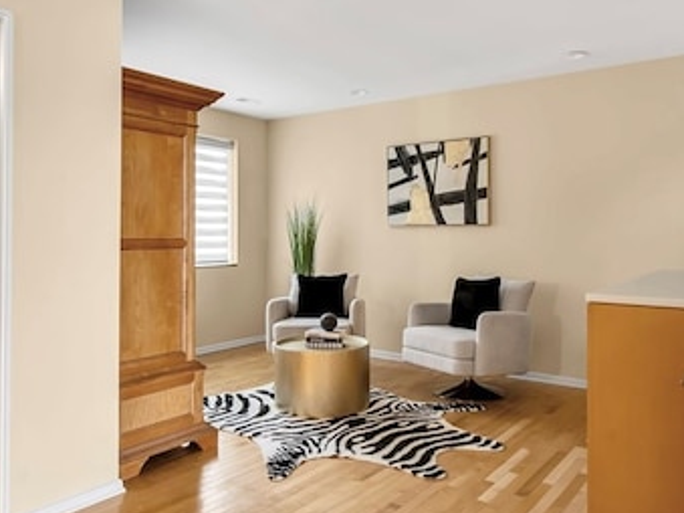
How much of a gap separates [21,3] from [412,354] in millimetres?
3382

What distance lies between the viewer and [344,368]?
12.9 feet

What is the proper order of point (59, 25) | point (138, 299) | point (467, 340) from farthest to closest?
1. point (467, 340)
2. point (138, 299)
3. point (59, 25)

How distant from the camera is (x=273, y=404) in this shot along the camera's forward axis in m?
4.25

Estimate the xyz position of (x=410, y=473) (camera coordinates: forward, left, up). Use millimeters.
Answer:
(3100, -342, -1083)

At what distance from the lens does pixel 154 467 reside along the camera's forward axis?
10.4 feet

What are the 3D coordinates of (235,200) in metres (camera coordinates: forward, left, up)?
(6.48, 1.14, 0.59)

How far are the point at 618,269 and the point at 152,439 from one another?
3.51 m

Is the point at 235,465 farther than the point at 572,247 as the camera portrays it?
No

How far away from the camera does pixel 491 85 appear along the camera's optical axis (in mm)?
5214

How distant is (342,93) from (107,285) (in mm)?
3322

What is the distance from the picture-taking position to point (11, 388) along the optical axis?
2.47 m

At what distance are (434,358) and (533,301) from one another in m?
1.10

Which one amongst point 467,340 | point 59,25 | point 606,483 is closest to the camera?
point 606,483

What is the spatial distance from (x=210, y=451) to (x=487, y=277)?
9.40ft

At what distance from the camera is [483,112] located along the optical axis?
5272mm

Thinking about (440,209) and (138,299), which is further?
(440,209)

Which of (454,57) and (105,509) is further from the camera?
(454,57)

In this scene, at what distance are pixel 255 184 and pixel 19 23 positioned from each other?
13.8 feet

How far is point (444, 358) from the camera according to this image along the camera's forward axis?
4434 millimetres

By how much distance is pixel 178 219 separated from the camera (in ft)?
10.9

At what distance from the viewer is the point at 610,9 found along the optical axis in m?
3.45

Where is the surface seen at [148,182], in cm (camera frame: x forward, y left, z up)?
(317, 101, 38)
